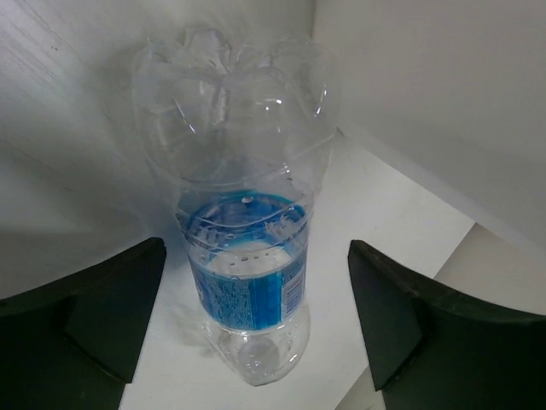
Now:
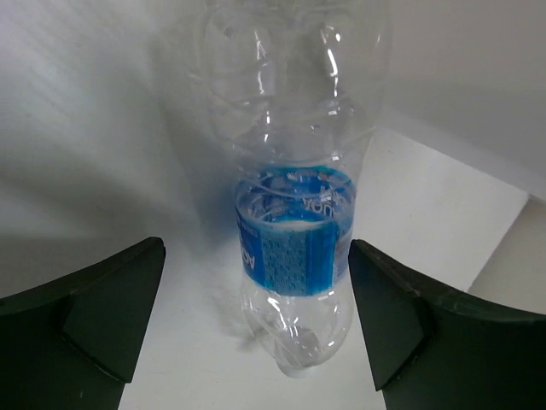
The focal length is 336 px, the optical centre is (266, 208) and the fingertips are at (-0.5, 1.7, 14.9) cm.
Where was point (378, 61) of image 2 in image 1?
[363, 88]
